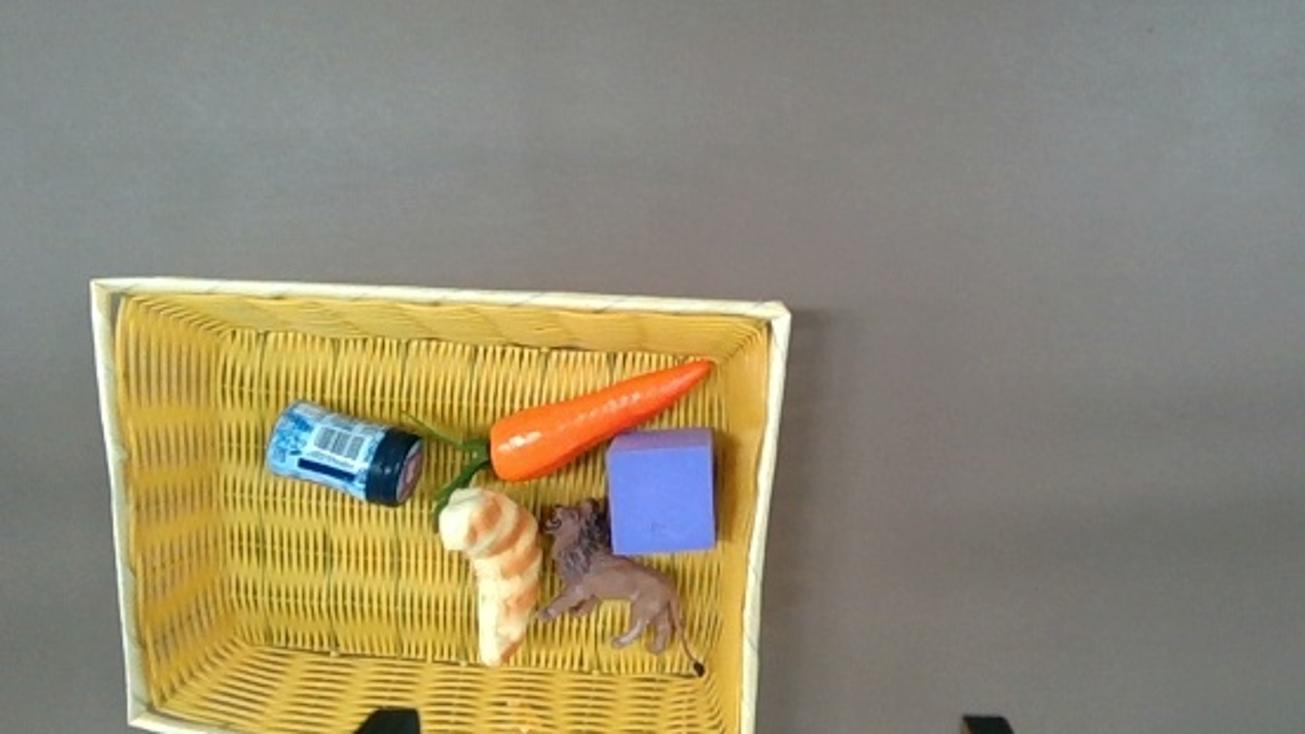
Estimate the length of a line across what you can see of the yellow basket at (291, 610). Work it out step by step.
Physical span ≈ 38.4 cm
Edge pixels: (115, 517), (763, 541)
Span in pixels = √((763 - 115)² + (541 - 517)²) = 648 px
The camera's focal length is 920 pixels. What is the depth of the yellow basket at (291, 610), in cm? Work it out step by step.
Depth = focal length × physical span / span in pixels = 920 × 38.4 / 648 = 54.5 cm
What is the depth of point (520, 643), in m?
0.57
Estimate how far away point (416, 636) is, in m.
0.61
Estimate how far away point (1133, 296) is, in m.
0.57
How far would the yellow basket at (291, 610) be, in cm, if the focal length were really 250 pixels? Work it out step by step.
Depth = focal length × physical span / span in pixels = 250 × 38.4 / 648 = 14.8 cm
